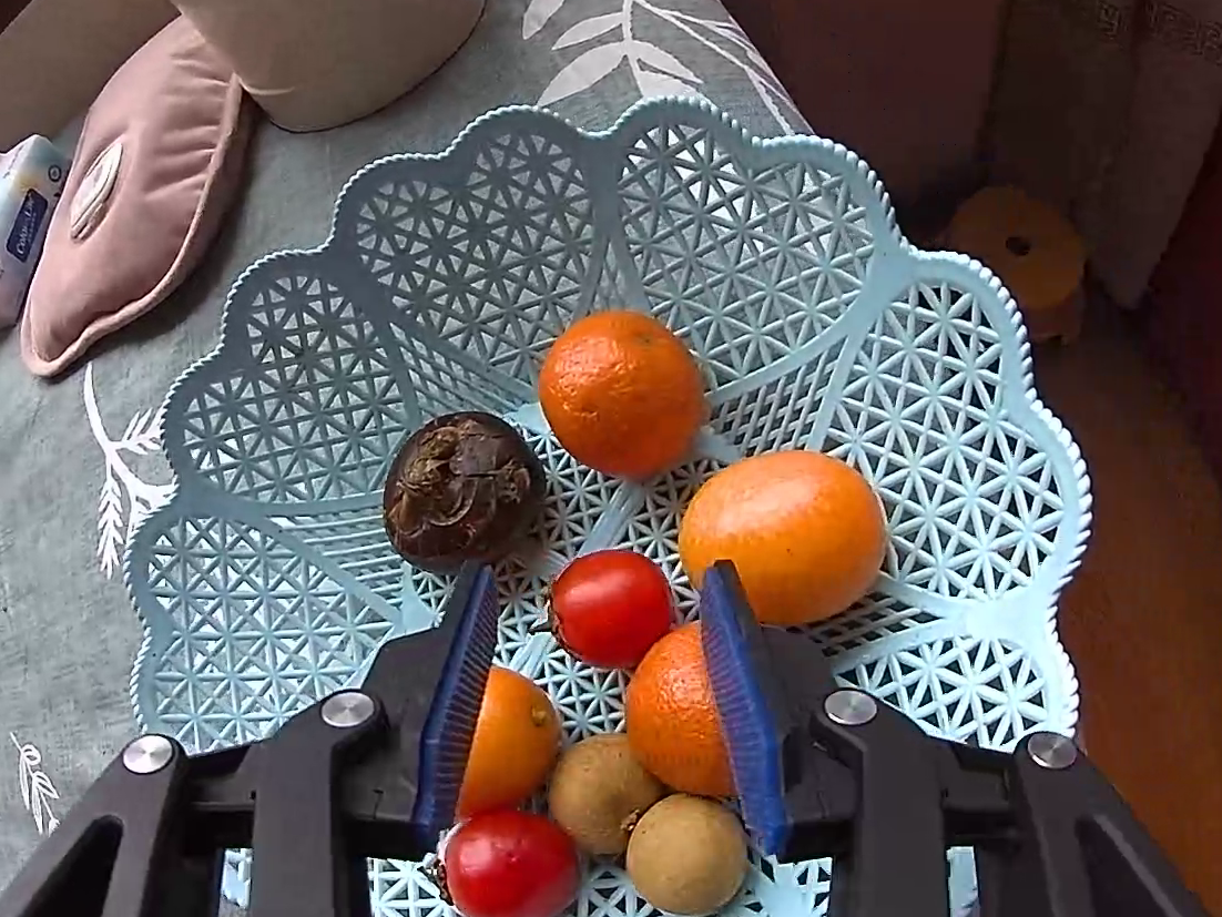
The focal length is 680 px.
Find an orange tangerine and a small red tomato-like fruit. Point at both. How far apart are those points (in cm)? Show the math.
Orange tangerine: at (673, 716), depth ≈ 12.4 cm
Small red tomato-like fruit: at (612, 608), depth ≈ 14.3 cm
Offset in the image plane ≈ 2.1 cm
Depth offset = 14.3 - 12.4 = 1.9 cm
Straight-line distance = √(offset in the image plane² + depth offset²) = √(2.1² + 1.9²) = 2.8 cm
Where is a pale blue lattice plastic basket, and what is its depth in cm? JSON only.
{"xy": [335, 395], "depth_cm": 18.6}
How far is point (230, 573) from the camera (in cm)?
16.6
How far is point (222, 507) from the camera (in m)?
0.17
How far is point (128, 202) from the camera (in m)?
0.24
